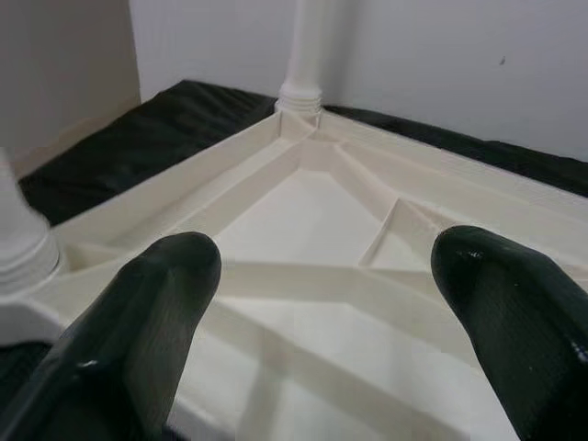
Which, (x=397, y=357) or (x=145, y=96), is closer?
(x=397, y=357)

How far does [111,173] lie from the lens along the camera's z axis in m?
0.312

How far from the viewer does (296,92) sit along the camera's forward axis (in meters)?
0.396

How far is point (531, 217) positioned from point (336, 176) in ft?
0.572

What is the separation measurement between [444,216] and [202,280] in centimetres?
24.4

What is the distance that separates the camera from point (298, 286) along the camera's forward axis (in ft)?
0.749

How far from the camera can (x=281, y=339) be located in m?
0.189

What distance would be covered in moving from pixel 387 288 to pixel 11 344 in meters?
0.205

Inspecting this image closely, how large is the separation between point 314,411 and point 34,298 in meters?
0.146

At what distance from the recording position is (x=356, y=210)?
12.52 inches

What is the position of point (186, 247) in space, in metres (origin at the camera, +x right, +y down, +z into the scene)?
(-0.027, 0.006, 0.088)

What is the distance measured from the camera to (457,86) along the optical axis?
495mm

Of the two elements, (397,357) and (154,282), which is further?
(397,357)

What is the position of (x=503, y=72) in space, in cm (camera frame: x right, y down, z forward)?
(26.6, -19.3, 47.3)

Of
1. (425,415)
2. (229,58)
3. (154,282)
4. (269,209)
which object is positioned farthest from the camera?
(229,58)

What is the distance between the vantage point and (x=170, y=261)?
0.252ft

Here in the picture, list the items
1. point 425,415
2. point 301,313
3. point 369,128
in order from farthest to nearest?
point 369,128 > point 301,313 > point 425,415

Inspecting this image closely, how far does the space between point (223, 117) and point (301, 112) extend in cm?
10.6

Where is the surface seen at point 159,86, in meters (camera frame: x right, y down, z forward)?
(-0.218, -0.212, 0.578)

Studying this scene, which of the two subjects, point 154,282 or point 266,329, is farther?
point 266,329

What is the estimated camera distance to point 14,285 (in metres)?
0.170

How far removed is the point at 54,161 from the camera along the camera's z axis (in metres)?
0.327

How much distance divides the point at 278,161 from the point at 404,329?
0.622 ft
